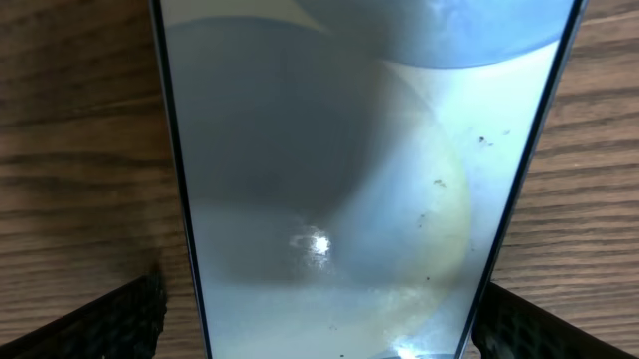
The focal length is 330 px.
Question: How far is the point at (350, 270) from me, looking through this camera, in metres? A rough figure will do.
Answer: 0.09m

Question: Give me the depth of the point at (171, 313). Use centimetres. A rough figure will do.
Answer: 11cm

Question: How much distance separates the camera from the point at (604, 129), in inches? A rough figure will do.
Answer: 3in

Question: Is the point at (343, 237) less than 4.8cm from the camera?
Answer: No

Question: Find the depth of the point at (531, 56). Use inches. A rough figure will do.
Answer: 3in

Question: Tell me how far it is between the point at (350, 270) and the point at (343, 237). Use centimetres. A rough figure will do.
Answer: 1cm

